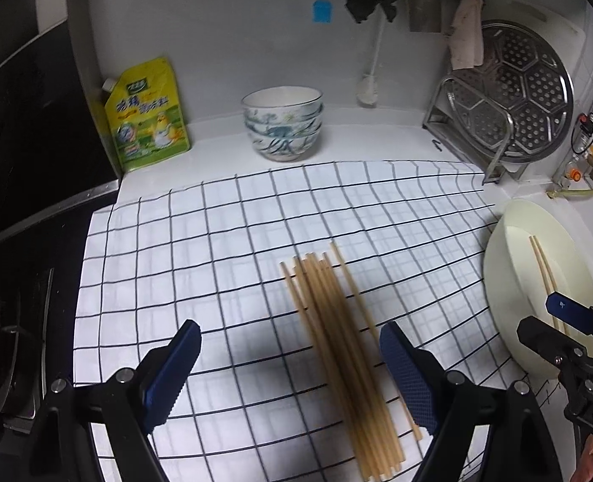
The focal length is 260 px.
Compute the depth of point (267, 139) in camera coordinates. Measure in cm. Use a full sentence.
The distance between the lens and point (267, 139) is 34.0 centimetres.
Compare point (420, 97) with point (347, 259): which one is closer to the camera? Use a full sentence.
Looking at point (420, 97) and point (347, 259), what sits nearer the lens is point (347, 259).
For the log: distance between point (267, 139) and point (398, 69)? Measure in cm. Use a full sentence.
The 3D distance between point (267, 139) and point (398, 69) comes to 34.5 centimetres.
Is point (178, 215) farther from the camera than point (165, 383), or is it the other way around? Use a full sentence.
Comparing point (165, 383) and point (178, 215), the more distant object is point (178, 215).
the camera and point (225, 59) less than 50 centimetres apart?
yep
Camera-to-point (398, 69) range? Measure in cm. Use a full sentence.
The estimated depth of point (398, 69) from the camera is 42.3 centimetres.
